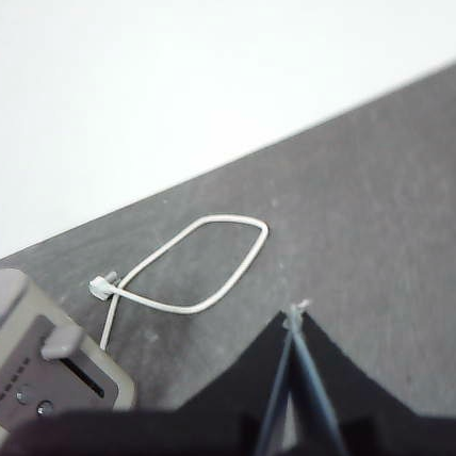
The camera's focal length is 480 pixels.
Query: What about the button at pixel column 62, row 344, within 7 inches of the jaw tips?
Result: no
